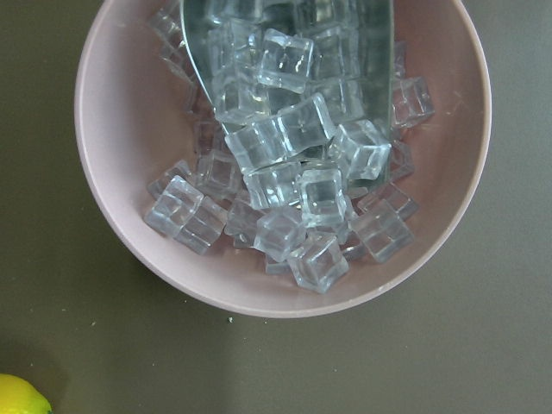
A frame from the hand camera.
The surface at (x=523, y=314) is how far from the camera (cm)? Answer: 29.4 cm
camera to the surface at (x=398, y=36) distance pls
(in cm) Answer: 23.8 cm
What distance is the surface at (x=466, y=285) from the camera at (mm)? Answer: 294 mm
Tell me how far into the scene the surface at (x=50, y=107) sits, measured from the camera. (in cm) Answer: 28.9 cm
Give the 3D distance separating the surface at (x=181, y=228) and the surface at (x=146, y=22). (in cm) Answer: 11.4 cm
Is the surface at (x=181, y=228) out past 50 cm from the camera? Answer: no
